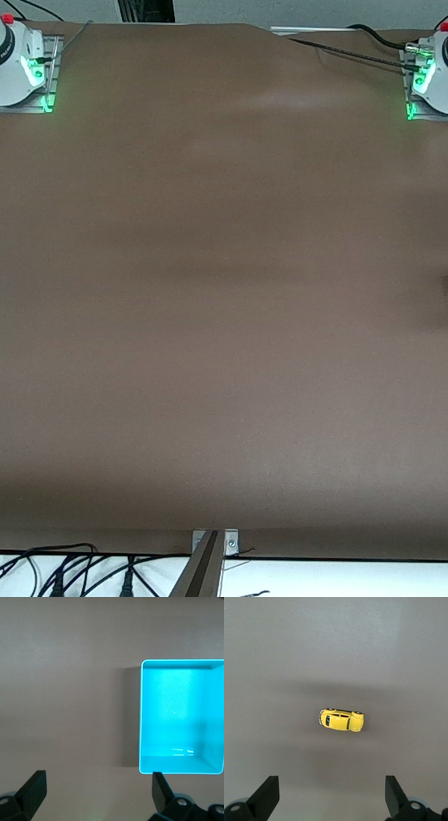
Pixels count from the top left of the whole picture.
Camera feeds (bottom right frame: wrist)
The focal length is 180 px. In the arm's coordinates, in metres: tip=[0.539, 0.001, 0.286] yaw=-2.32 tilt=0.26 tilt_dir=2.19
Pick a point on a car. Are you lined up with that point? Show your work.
Car: pixel (341, 719)
Spot straight below the gripper: (345, 696)
Gap right in the picture ≈ -0.009 m
Gap up in the picture ≈ -0.045 m
Picture right, in the arm's axes = (cos(yaw), sin(yaw)) = (cos(-2.32), sin(-2.32)) = (-0.681, -0.732)
Picture up, in the arm's axes = (-sin(yaw), cos(yaw)) = (0.732, -0.681)
Move = gap right × picture right + gap up × picture up = -0.009 × (-0.681, -0.732) + (-0.045) × (0.732, -0.681) = (-0.027, 0.037) m
New position = tip + move = (0.539, 0.001) + (-0.027, 0.037) = (0.512, 0.038) m
Distance to move = √((-0.027)² + 0.037²) = 0.046 m
Lined up (within 0.02 m)? 0.046 ≥ 0.02, so no
